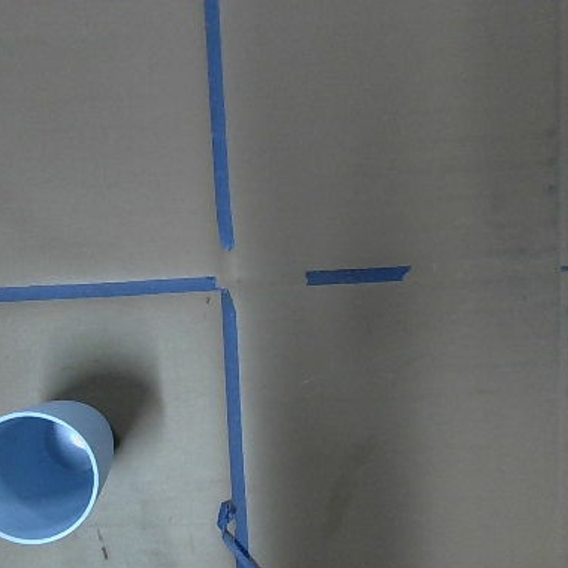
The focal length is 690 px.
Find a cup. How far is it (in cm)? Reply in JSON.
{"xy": [36, 464], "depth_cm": 48.7}
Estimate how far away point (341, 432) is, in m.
0.505
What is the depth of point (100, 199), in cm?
48.3
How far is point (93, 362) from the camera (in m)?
0.498
